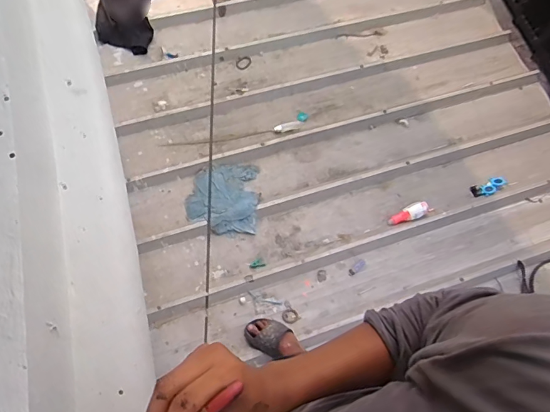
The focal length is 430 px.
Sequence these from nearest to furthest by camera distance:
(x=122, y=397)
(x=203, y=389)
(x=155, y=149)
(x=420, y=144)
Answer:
(x=203, y=389) → (x=122, y=397) → (x=155, y=149) → (x=420, y=144)

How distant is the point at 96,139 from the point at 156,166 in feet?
3.56

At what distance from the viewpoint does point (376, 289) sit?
64.24 inches

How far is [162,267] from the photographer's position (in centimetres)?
152.1

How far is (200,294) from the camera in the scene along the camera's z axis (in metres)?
1.46

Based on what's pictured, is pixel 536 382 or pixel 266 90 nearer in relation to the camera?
pixel 536 382

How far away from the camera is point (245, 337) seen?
4.724 ft

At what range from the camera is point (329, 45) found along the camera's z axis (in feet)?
6.61

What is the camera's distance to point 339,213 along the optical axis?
5.606 feet

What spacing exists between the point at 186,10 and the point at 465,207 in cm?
144.0

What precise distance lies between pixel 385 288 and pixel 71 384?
4.446 feet

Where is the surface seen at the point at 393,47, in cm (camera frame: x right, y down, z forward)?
(52.6, -70.5, 202.5)

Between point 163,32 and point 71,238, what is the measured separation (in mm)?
1650

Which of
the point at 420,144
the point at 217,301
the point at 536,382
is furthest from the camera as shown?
the point at 420,144

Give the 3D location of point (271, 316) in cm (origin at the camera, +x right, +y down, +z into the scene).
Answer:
(-1.3, 39.4, 152.0)

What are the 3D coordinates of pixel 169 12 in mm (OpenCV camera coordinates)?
(-467, -849, 1921)

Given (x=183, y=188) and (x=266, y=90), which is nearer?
(x=183, y=188)

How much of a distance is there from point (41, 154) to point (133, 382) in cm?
30.4

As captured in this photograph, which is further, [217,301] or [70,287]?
[217,301]

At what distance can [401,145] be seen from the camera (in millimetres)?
1857

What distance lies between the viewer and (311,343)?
4.776ft

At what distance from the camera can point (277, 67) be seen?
1.94 meters

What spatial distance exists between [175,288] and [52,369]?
112.0 centimetres
